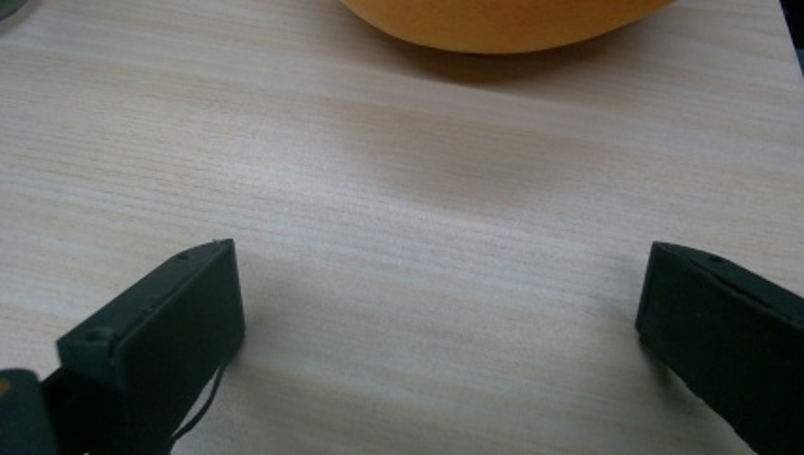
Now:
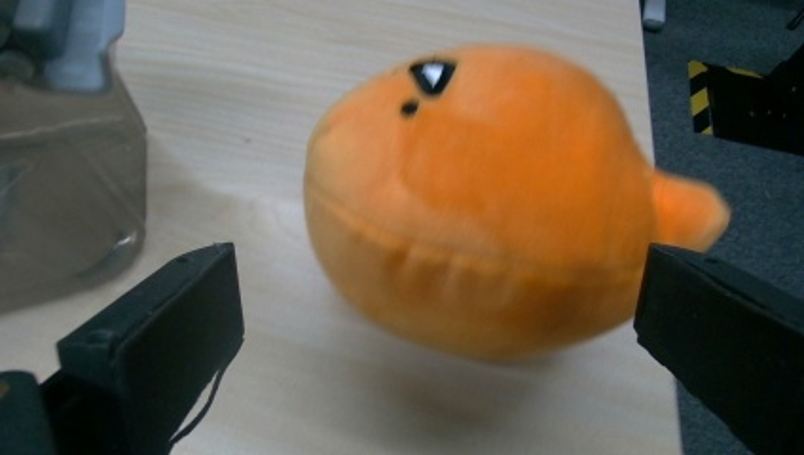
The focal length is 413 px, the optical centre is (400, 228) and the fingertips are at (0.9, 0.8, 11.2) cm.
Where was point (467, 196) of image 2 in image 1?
out of view
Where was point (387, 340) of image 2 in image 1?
[380, 73]
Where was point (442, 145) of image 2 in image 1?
out of view
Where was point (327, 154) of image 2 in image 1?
out of view
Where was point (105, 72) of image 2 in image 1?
out of view
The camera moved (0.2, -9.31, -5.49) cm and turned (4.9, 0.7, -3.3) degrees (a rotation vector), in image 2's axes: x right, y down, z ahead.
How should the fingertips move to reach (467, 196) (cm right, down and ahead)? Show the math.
In image 1: out of view, so can't triangulate
Depth ≈ 11.5 cm
Right of the camera = (x − centre x) × depth / focal length = (467 − 400) × 11.5 / 413 = 1.9 cm
Down from the camera = (y − centre y) × depth / focal length = (196 − 228) × 11.5 / 413 = -0.9 cm
Offset = (right, down, depth) − fingertips = (1.9, -0.9, 11.5) − (0.9, 0.8, 11.2) = (1.0, -1.7, 0.3) cm
Would the fingertips close on that exact spot? maybe
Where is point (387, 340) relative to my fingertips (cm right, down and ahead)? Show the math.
In image 1: (380, 73)
Lens distortion: small
Corrected for the turn = (380, 73) rotated by (-4.9, -0.7, 3.3) degrees = (383, 111)
Parallax in y = 111 − 340 = -229 px
Pixels from centre = 111 − 228 = -117 px
Depth = (focal length × move down − pixels from centre × move ahead) / parallax = (413 × (-9.31) − (-117) × (-5.49)) / (-229) = (-3845.03 − 642.33) / (-229) = -4487.36 / (-229) = 19.6 cm
Right of the camera = (x − centre x) × depth / focal length = (387 − 400) × 19.6 / 413 = -0.6 cm
Down from the camera = (y − centre y) × depth / focal length = (340 − 228) × 19.6 / 413 = 5.3 cm
Offset = (right, down, depth) − fingertips = (-0.6, 5.3, 19.6) − (0.9, 0.8, 11.2) = (-1.5, 4.5, 8.4) cm
Would the fingertips close on that exact spot? no
